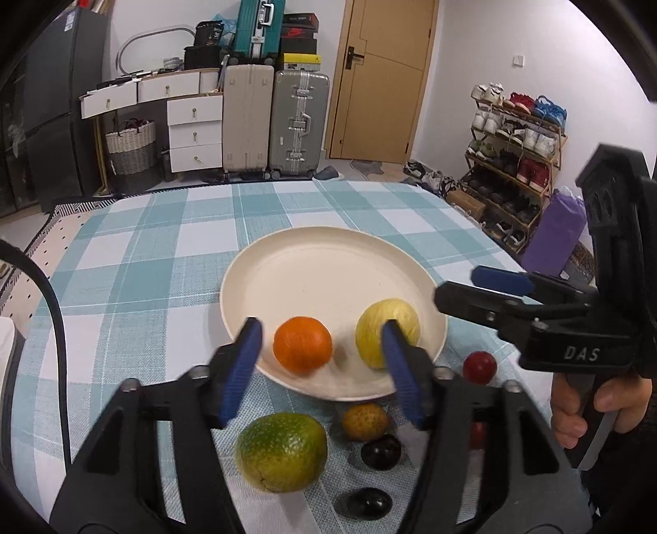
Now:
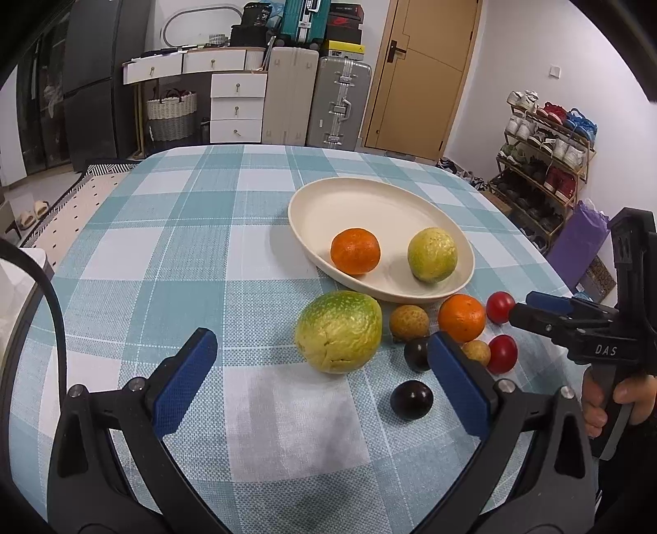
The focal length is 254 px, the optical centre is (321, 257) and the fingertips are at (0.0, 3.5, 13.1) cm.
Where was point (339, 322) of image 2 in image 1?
[270, 464]
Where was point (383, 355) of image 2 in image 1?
[338, 458]
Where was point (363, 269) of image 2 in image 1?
[311, 366]
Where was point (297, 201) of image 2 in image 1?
[232, 277]
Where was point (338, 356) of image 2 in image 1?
[277, 489]
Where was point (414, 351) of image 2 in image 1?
[371, 454]
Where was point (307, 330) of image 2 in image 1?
[241, 465]
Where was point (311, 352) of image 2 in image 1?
[250, 482]
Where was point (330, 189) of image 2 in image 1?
[273, 248]
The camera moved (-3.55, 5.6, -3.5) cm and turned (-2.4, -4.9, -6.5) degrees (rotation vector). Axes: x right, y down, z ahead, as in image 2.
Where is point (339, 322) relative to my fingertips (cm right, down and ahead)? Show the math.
In image 1: (270, 464)
Lens distortion: too large to triangulate
Depth by eye ≈ 12.8 cm
Right of the camera = (x − centre x) × depth ÷ focal length = (339 − 321) × 12.8 ÷ 254 = 0.9 cm
Down from the camera = (y − centre y) × depth ÷ focal length = (322 − 257) × 12.8 ÷ 254 = 3.3 cm
Offset = (right, down, depth) − fingertips = (0.9, 3.3, 12.8) − (0.0, 3.5, 13.1) = (0.9, -0.2, -0.3) cm
Would the fingertips close on that exact spot? yes
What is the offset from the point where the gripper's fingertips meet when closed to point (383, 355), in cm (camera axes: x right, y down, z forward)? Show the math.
In image 1: (338, 458)
Lens distortion: too large to triangulate
Depth by eye ≈ 16.6 cm
Right of the camera ≈ 4.4 cm
Down from the camera ≈ 7.0 cm
Offset = (right, down, depth) − fingertips = (4.4, 7.0, 16.6) − (0.0, 3.5, 13.1) = (4.4, 3.5, 3.5) cm
Would the fingertips close on that exact spot? no
